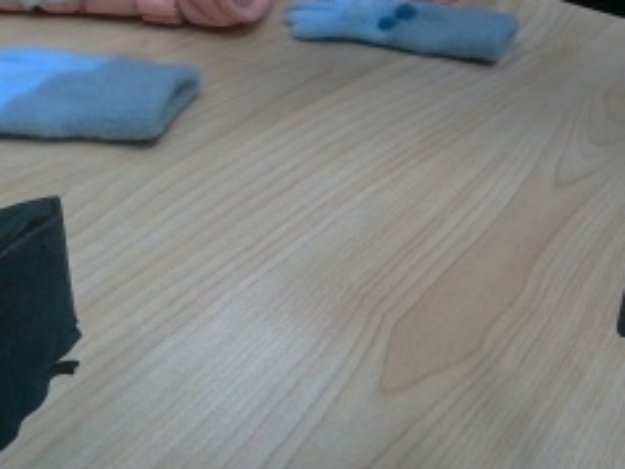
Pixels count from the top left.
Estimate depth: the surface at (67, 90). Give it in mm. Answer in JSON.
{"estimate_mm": 234}
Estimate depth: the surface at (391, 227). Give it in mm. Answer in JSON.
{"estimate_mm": 204}
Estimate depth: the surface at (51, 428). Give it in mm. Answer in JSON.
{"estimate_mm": 136}
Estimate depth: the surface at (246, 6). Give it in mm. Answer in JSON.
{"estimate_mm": 318}
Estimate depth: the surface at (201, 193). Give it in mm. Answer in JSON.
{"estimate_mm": 209}
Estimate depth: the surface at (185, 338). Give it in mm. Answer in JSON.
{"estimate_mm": 159}
